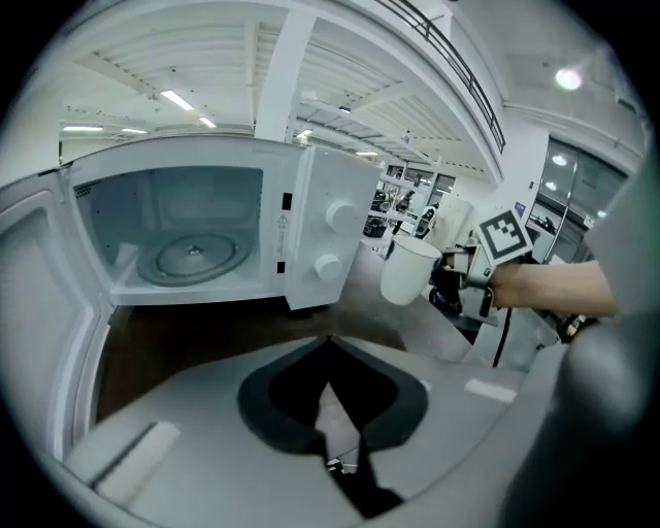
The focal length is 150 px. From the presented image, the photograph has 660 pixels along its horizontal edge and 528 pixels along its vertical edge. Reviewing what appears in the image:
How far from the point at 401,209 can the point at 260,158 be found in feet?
8.105

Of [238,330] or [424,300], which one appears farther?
[424,300]

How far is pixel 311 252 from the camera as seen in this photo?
0.681 feet

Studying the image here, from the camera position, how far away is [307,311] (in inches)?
10.62

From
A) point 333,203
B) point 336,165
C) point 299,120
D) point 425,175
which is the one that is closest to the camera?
point 336,165

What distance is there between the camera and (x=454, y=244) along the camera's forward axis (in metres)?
3.945

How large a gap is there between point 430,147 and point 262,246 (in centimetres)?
505.6

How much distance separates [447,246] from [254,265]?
5.165 m

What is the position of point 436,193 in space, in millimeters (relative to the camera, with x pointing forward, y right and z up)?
(4490, 3752, 2453)

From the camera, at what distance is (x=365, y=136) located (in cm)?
146.6

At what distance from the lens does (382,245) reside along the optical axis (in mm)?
2039

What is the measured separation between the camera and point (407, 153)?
154.5 cm

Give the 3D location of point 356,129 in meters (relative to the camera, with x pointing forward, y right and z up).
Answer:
(1.299, 0.289, 1.390)

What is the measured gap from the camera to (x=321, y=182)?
0.539ft

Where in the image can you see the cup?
(409,269)

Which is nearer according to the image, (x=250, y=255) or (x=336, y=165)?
(x=336, y=165)

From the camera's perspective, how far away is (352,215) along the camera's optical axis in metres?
0.187

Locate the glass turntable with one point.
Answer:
(190, 254)

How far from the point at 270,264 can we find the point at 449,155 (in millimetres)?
5224
